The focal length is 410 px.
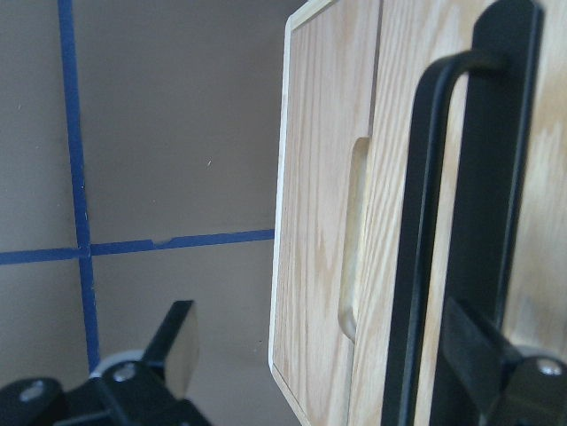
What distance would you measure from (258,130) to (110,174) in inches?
5.17

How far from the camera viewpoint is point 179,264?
1.222ft

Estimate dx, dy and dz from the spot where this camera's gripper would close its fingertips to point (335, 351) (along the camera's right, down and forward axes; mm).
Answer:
(18, 53, 112)

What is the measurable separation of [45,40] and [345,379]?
325mm

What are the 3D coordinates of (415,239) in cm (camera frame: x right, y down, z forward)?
(4.3, 1.0, 14.5)

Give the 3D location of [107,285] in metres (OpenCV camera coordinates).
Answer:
(-0.157, 0.063, 0.355)

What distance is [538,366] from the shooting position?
10.3 cm

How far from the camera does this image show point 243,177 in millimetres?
379

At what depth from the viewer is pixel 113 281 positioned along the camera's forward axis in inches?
14.02

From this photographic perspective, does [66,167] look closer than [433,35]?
No

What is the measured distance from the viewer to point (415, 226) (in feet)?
0.473

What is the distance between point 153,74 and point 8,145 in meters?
0.123

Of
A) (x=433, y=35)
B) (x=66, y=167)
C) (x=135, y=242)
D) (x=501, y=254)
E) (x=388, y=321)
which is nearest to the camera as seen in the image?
(x=501, y=254)

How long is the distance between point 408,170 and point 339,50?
0.149m

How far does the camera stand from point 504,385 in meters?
0.105

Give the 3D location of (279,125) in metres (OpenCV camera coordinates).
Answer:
(-0.011, -0.079, 0.383)

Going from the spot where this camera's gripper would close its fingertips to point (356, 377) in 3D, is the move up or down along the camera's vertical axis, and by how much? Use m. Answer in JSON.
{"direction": "down", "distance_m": 0.058}

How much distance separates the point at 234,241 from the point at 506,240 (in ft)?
0.911

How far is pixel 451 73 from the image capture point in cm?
13.6

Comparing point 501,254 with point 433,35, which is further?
point 433,35

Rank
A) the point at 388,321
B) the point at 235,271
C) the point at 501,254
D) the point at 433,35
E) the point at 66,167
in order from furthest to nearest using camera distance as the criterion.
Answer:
the point at 235,271 → the point at 66,167 → the point at 388,321 → the point at 433,35 → the point at 501,254

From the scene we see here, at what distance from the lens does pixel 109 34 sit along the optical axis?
1.064 ft

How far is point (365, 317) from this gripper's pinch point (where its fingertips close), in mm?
84

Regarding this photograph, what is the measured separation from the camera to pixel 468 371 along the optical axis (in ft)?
0.415

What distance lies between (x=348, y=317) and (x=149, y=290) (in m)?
0.194

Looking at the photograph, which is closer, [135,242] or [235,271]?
[135,242]

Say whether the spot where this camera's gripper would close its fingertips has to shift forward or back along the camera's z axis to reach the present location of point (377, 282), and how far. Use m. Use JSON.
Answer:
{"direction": "forward", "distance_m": 0.063}
